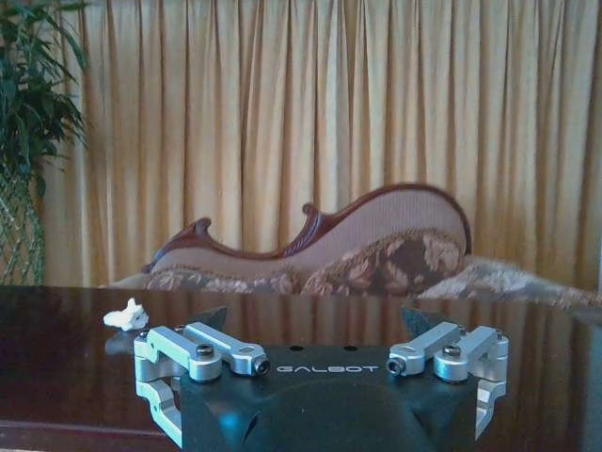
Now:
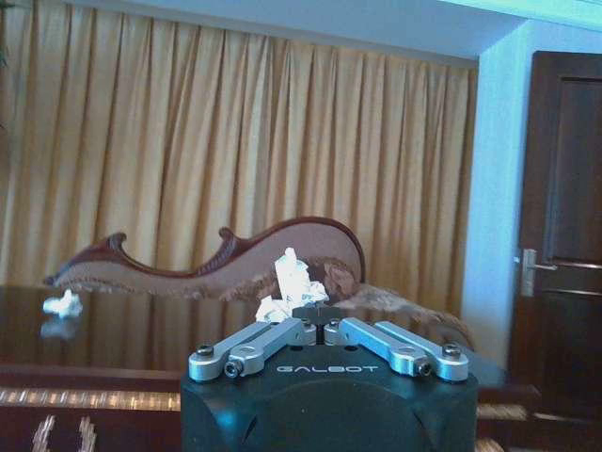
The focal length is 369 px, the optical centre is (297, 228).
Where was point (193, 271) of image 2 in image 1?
[279, 252]
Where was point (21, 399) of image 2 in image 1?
out of view
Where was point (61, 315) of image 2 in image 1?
[124, 329]
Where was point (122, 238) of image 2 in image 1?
[207, 224]
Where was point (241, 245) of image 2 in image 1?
[327, 221]
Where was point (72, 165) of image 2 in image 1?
[157, 155]
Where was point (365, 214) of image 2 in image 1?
[465, 174]
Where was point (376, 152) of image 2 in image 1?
[475, 99]
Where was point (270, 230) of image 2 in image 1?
[357, 202]
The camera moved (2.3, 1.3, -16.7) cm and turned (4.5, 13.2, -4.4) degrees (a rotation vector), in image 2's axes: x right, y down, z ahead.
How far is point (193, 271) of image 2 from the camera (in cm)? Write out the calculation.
Match in image 1: (279, 252)
Lens distortion: small
Corrected for the turn = (279, 252) rotated by (-4.5, -13.2, 4.4) degrees = (188, 278)
Parallax in y = 278 − 271 = 7 px, too small to triangulate
Depth ≈ 198.6 cm
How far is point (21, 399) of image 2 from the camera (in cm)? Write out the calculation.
Match in image 1: out of view, so can't triangulate
Depth ≈ 41.4 cm
